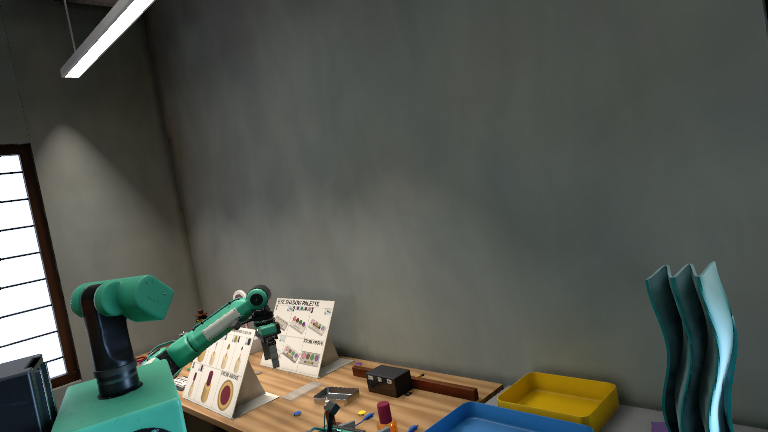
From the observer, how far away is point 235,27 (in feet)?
7.79

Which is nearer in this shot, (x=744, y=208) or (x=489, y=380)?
(x=744, y=208)

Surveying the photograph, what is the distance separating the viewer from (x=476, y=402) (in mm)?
1412

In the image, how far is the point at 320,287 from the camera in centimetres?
224.9

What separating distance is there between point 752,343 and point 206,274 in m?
2.65

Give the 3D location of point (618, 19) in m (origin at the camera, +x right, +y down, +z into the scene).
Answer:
(0.564, -0.473, 1.227)

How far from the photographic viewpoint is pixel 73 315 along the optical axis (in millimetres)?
2656

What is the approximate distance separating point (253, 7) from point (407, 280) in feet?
4.55

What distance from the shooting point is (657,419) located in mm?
1255

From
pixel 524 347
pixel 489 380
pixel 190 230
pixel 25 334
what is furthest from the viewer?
pixel 190 230

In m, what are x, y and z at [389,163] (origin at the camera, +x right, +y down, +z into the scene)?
(0.020, -0.189, 1.833)

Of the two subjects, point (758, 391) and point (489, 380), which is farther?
point (489, 380)

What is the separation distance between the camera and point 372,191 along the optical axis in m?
1.92

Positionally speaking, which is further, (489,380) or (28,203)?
(28,203)

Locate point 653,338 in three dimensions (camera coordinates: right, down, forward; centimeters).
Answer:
(68.4, 31.1, 129.4)

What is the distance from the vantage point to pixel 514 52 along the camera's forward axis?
4.684 feet

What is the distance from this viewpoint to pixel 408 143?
175.5cm

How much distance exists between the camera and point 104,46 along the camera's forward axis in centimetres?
213.6

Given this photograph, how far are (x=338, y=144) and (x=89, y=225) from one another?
1622 mm

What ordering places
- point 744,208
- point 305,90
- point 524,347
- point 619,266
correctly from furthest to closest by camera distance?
point 305,90
point 524,347
point 619,266
point 744,208

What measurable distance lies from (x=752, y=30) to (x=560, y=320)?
2.749 ft

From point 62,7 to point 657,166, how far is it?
9.847 feet

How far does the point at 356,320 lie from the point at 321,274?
0.27 m
